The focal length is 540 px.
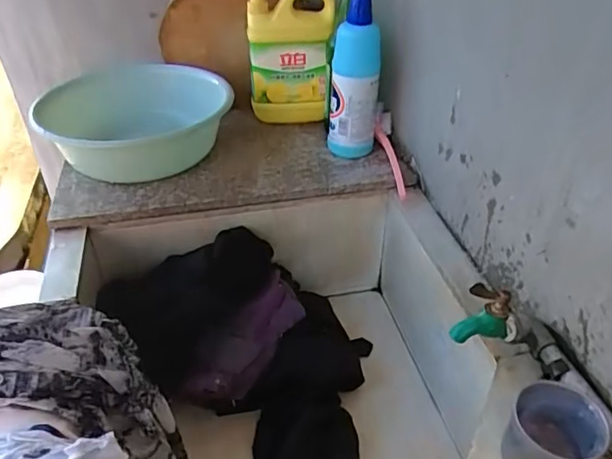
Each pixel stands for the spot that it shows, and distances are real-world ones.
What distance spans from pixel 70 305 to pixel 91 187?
0.28m

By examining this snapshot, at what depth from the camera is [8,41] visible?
3.649 feet

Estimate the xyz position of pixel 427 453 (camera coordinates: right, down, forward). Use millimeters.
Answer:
(156, 288, 705)

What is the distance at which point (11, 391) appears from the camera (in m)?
0.48

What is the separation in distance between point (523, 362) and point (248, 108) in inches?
25.22

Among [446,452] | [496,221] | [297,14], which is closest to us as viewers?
[496,221]

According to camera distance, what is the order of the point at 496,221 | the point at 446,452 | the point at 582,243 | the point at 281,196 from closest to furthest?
the point at 582,243 → the point at 496,221 → the point at 446,452 → the point at 281,196

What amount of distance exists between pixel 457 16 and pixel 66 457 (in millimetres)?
622

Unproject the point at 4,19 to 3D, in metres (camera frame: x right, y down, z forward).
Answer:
(-0.613, -0.427, 1.070)

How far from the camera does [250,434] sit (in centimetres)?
72.3

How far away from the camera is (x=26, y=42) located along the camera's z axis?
3.542ft

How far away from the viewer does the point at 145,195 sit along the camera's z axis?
0.77m

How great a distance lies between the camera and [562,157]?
1.630ft

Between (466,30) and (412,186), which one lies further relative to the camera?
(412,186)

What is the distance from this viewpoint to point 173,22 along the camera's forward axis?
0.95 meters

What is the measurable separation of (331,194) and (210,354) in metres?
0.29

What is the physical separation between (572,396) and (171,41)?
0.87m

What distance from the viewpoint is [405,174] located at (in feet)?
2.75

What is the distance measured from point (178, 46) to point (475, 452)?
0.85 meters

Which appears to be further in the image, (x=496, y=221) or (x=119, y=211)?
(x=119, y=211)

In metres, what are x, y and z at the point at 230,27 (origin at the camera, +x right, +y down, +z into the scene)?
(-0.130, -0.348, 0.919)

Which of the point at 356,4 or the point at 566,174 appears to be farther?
the point at 356,4

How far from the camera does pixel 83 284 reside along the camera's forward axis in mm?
769
